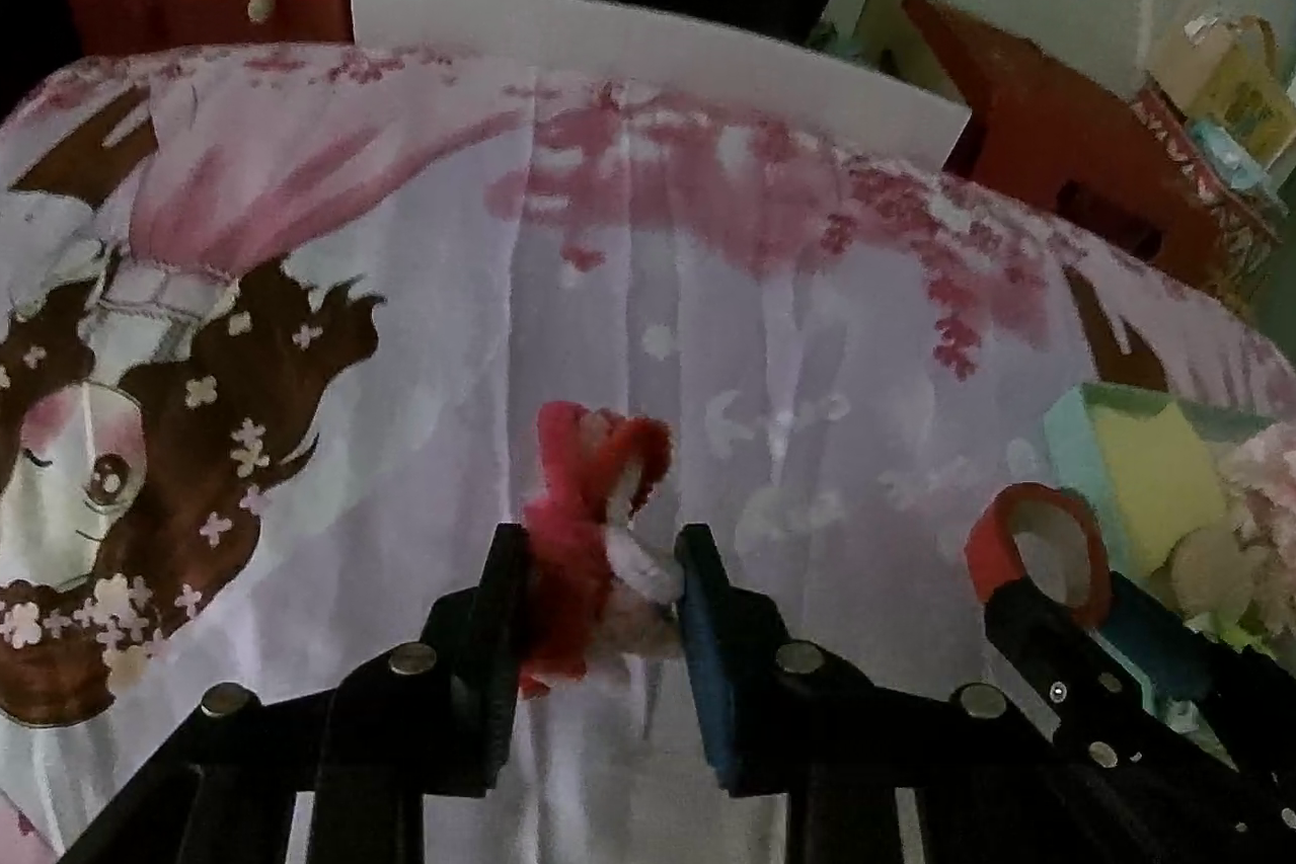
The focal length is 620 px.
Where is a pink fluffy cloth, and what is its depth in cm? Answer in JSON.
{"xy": [601, 595], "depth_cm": 10.3}
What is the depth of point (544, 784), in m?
0.134
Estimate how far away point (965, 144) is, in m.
0.383
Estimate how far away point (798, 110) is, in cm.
33.9
